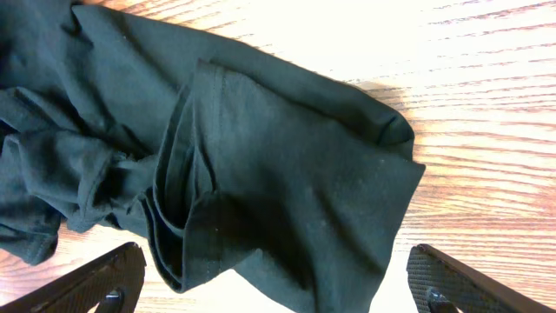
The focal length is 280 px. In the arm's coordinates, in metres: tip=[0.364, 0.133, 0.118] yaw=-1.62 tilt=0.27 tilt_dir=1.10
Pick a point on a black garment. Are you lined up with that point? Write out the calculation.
Black garment: pixel (182, 142)
Spot straight below the gripper: (315, 157)
Offset right in the image: about -0.106 m
Offset up in the image: about 0.002 m
Image right, in the arm's axes = (cos(yaw), sin(yaw)) = (cos(-1.62), sin(-1.62)) = (-0.049, -0.999)
Image up, in the arm's axes = (-sin(yaw), cos(yaw)) = (0.999, -0.049)
Move = offset right * image right + offset up * image up = -0.106 * (-0.049, -0.999) + 0.002 * (0.999, -0.049) = (0.007, 0.106) m
Goal = tip + move = (0.364, 0.133) + (0.007, 0.106) = (0.371, 0.239) m
Length of the move = sqrt(0.007^2 + 0.106^2) = 0.106 m
Lined up (within 0.02 m)? 0.106 >= 0.02, so no
